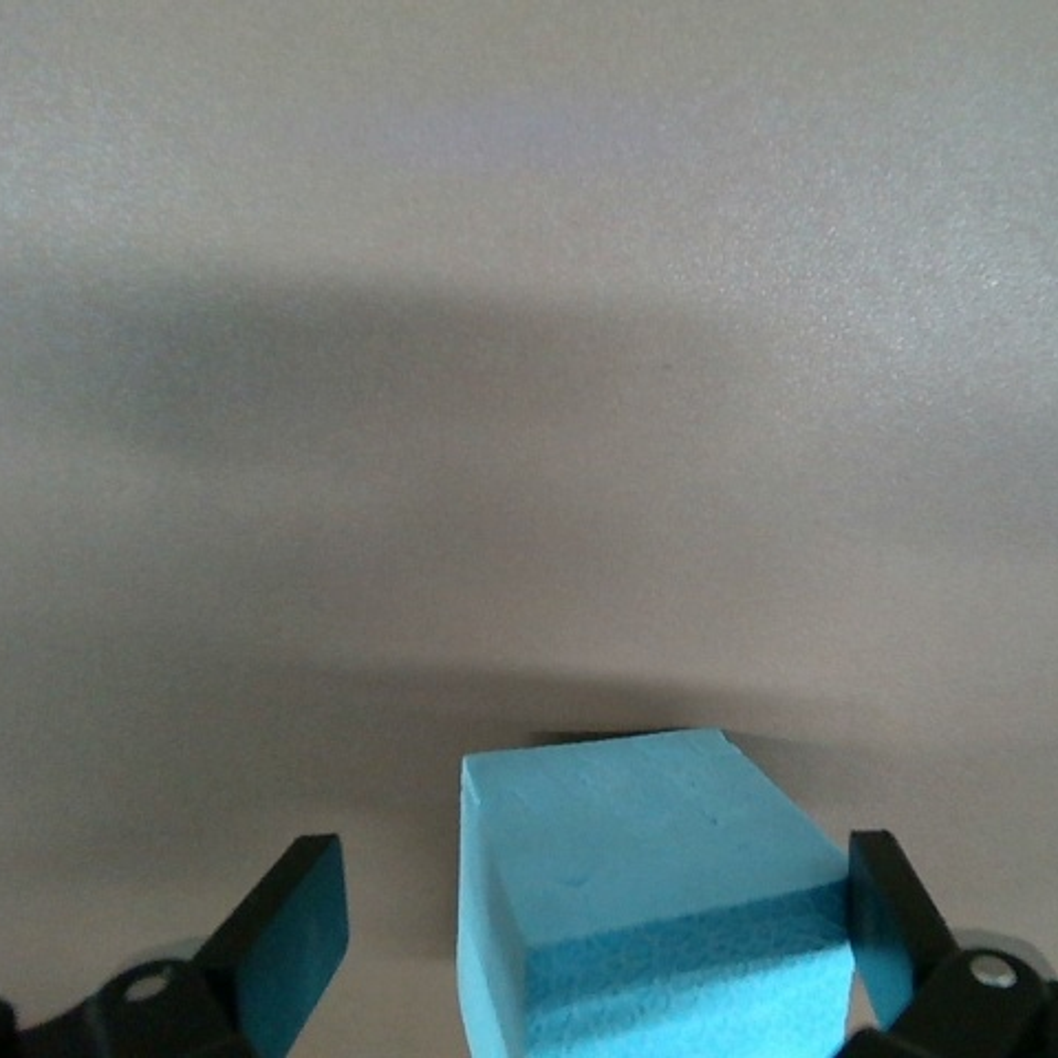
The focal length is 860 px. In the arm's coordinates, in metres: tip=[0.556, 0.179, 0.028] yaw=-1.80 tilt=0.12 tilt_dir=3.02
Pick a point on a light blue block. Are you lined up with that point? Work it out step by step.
Light blue block: at (651, 909)
Where the gripper would land: (597, 842)
Error right in the image ≈ 0.010 m
Error up in the image ≈ 0.006 m (measured parallel to the ground, though from here the point appears below the landing spot)
Image right, in the arm's axes = (cos(yaw), sin(yaw)) = (cos(-1.80), sin(-1.80)) = (-0.227, -0.974)
Image up, in the arm's axes = (-sin(yaw), cos(yaw)) = (0.974, -0.227)
Move = error right × image right + error up × image up = 0.010 × (-0.227, -0.974) + 0.006 × (0.974, -0.227) = (0.004, -0.011) m
New position = tip + move = (0.556, 0.179) + (0.004, -0.011) = (0.560, 0.168) m
Distance to move = √(0.004² + (-0.011)²) = 0.012 m
Lined up (within 0.02 m)? 0.012 < 0.02, so yes
